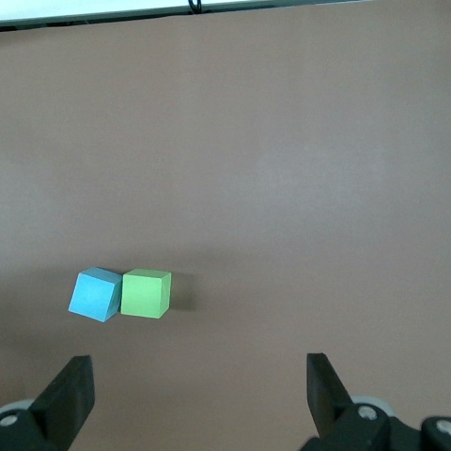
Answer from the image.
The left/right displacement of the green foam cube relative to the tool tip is 10cm to the left.
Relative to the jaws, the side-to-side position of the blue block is 17cm to the left.
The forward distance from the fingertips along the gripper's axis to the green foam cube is 36cm.
